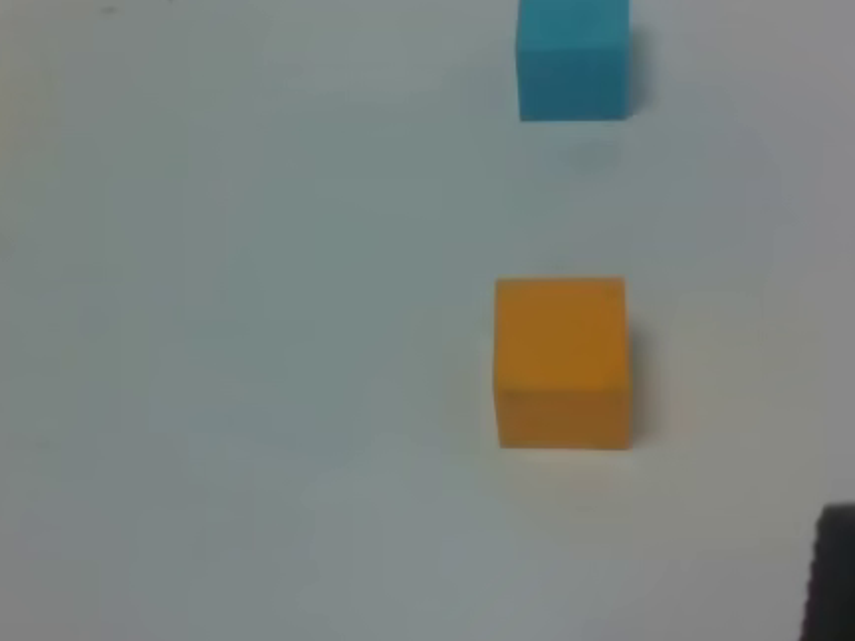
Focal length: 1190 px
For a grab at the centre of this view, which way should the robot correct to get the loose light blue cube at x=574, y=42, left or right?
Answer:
right
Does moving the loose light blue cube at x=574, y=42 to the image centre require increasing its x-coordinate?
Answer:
no
